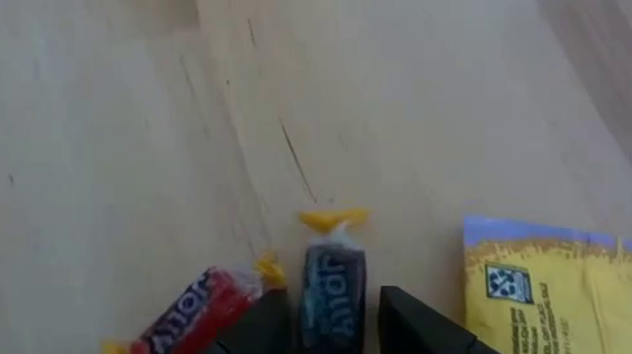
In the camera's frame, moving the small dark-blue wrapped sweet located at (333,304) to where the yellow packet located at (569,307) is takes 6 centimetres to the right, 0 centimetres down and 0 centimetres forward.
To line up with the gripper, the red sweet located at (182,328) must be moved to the right in this image.
